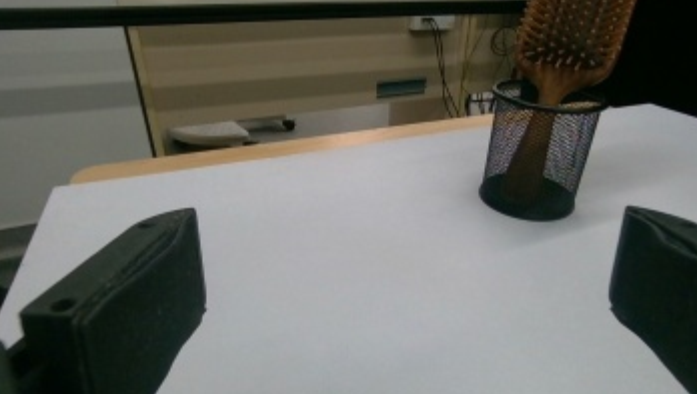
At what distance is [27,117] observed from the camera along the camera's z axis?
48.40 inches

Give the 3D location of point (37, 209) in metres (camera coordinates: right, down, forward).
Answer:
(-0.952, 0.037, 1.344)

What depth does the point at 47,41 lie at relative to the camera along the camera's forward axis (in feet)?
3.856

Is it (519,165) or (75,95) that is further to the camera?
(75,95)

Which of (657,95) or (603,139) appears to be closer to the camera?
(603,139)

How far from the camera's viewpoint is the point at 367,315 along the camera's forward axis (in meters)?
0.264

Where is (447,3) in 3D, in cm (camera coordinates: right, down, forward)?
(29.1, -56.9, 126.4)

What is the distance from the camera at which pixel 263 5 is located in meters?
1.058

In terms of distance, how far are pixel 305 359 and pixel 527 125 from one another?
236mm

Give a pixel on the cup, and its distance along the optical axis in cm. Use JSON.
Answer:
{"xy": [537, 153], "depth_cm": 33.6}

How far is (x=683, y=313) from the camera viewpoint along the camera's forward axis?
7.4 cm

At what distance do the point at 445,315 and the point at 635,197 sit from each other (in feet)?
0.850

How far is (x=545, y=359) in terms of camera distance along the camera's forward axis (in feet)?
0.762

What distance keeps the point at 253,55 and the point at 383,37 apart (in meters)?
0.466

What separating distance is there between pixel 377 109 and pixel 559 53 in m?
1.982

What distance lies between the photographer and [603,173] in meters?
0.445

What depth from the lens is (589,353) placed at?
0.236 m

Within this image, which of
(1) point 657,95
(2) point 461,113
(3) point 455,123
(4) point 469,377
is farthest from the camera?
(2) point 461,113

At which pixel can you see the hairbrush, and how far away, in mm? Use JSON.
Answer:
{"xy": [575, 19], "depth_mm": 343}
